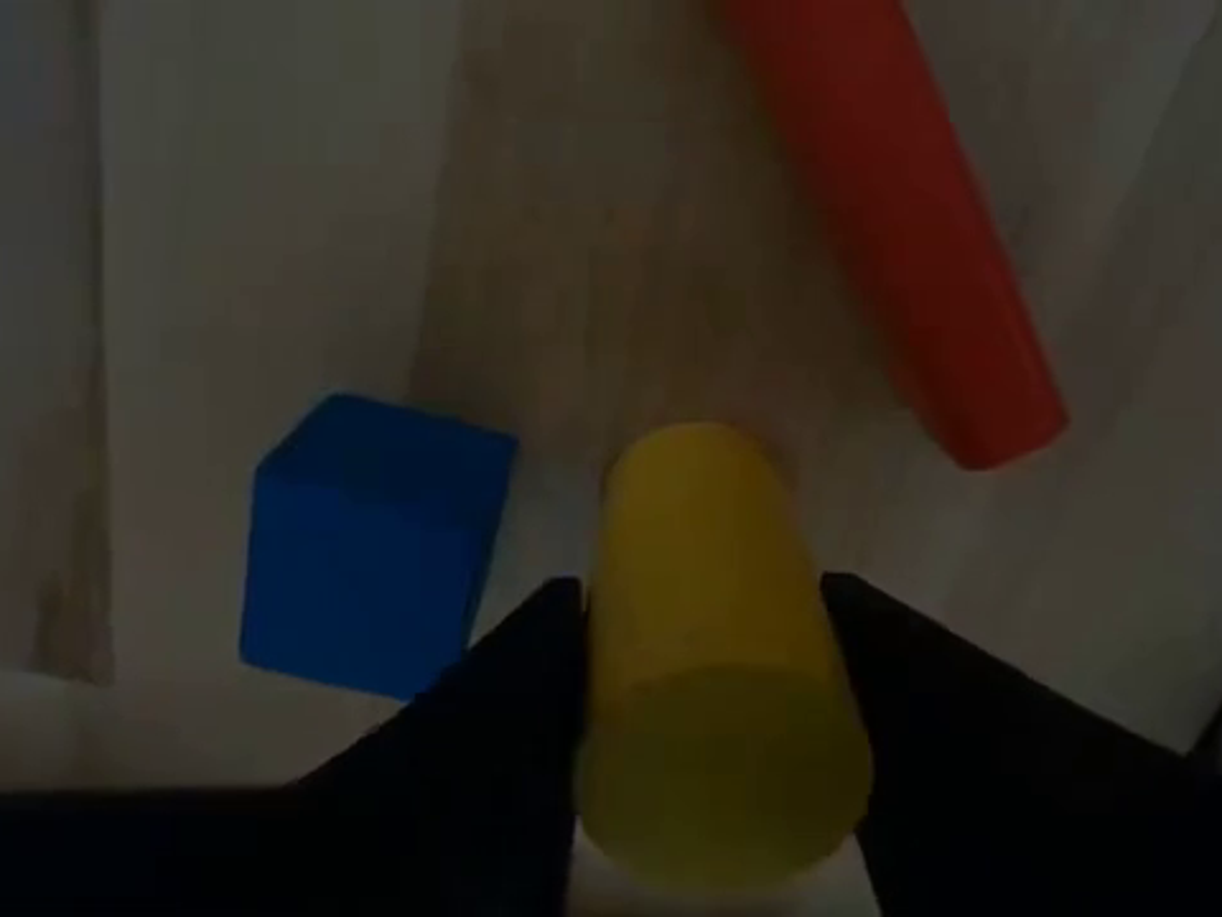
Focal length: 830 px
Prompt: Would shifting the blue cube located at column 378, row 500 to the left, in the camera's view, reduce its clearance from the yellow cylinder located at column 721, row 755?
Response: no

Prompt: Pushing the yellow cylinder located at column 721, row 755 away from the blue cube located at column 378, row 500: right or left, camera view?
Response: right

